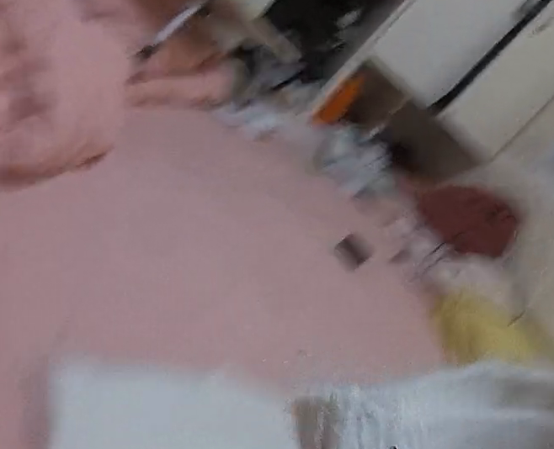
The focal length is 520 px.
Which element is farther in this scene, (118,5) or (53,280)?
(118,5)

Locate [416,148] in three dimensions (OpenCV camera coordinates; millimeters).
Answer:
(563, -327, 2084)

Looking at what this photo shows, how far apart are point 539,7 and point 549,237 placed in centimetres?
83.5

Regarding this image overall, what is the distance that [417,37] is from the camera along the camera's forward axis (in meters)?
1.61

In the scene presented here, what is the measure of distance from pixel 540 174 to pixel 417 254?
632 mm

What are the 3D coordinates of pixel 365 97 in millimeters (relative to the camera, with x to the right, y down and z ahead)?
(308, -470, 1833)

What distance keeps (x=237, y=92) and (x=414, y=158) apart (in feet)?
2.91

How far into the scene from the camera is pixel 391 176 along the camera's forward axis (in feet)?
6.39

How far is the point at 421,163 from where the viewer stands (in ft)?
6.83

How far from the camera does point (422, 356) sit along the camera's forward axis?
95.0 cm

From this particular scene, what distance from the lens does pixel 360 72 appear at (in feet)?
5.61

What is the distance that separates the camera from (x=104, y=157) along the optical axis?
2.522ft

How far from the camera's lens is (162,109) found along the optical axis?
114.5 centimetres

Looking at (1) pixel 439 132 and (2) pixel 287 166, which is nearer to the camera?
(2) pixel 287 166

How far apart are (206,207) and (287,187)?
1.458 feet

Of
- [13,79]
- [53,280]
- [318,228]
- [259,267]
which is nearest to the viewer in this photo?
[53,280]

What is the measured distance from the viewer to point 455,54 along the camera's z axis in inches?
64.52

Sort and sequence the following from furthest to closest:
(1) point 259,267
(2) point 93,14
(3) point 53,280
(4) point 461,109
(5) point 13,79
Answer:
(4) point 461,109
(2) point 93,14
(1) point 259,267
(5) point 13,79
(3) point 53,280

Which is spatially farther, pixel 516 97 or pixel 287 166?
pixel 516 97

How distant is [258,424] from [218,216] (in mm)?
433

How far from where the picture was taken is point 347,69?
1.68m

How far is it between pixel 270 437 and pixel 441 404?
37.5 centimetres

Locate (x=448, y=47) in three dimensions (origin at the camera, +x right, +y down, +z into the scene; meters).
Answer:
(0.551, -0.621, 1.627)
